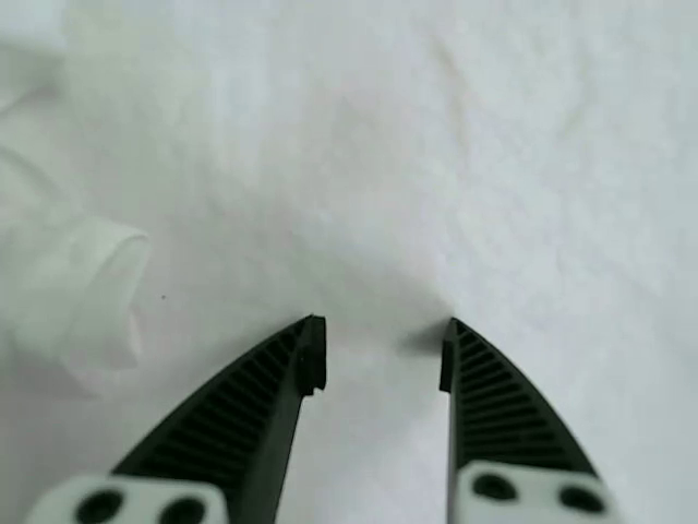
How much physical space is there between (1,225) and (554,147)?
14.9 cm

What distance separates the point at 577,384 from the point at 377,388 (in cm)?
5.9

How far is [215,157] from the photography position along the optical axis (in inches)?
5.38

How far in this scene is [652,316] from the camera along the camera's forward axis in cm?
14.1

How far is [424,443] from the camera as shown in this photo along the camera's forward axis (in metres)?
0.152

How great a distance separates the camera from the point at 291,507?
15.7 cm

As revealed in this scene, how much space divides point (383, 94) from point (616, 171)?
2.61 inches

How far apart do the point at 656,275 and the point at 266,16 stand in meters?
0.127

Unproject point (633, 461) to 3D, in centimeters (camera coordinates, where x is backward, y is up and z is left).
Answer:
(-15.0, -6.1, -8.6)

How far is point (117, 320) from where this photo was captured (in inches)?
5.51

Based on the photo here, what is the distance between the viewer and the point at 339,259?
0.141 meters

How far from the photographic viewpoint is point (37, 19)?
0.127 metres

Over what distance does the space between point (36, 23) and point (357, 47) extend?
83 mm

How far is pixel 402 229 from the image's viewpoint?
139 mm

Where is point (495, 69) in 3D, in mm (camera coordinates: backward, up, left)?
(-129, 50, -38)

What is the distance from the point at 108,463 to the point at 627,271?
16.7cm

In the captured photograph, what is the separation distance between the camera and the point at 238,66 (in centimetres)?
13.1

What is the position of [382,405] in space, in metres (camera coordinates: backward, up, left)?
(-0.150, -0.044, -0.010)
